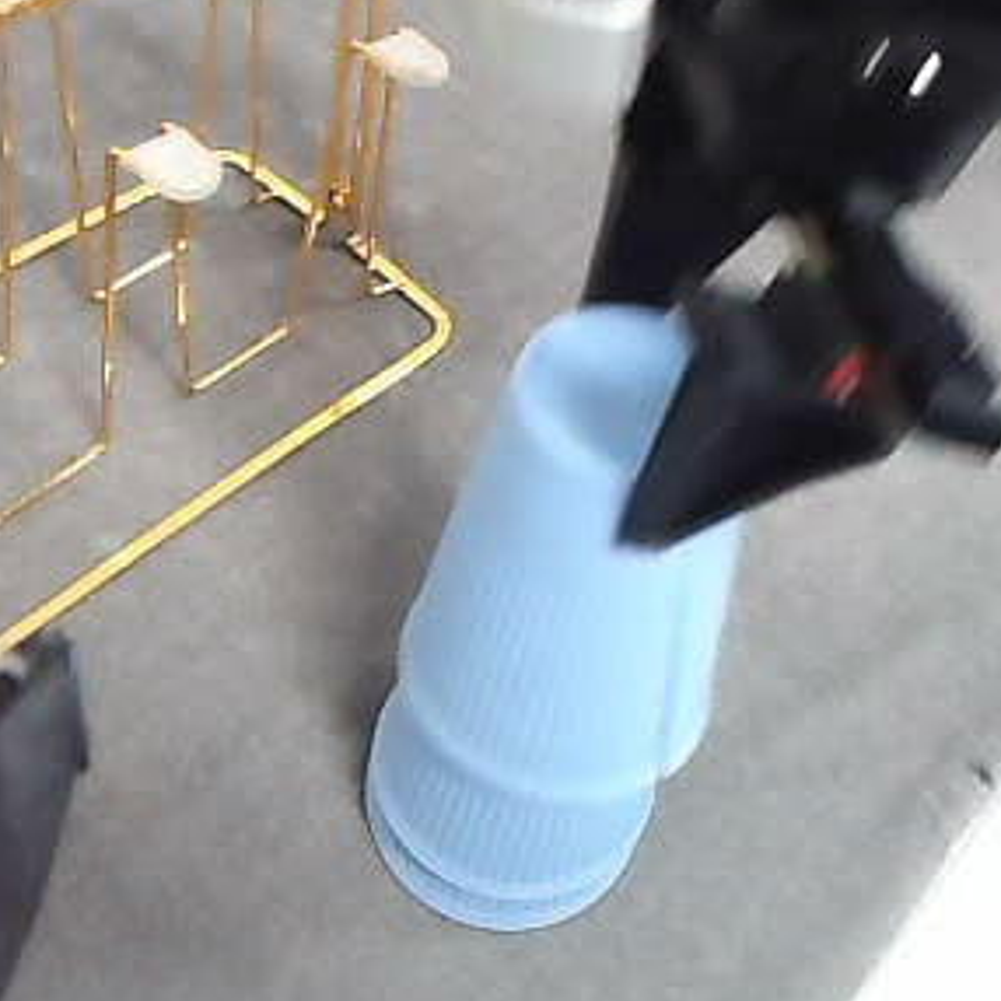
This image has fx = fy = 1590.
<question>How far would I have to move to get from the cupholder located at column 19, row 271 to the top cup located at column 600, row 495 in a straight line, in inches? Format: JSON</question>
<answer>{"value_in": 12.9}</answer>
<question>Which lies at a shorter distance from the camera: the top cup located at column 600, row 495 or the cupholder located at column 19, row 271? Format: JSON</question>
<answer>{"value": "top cup"}</answer>
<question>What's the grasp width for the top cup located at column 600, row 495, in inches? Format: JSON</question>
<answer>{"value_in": 3.1}</answer>
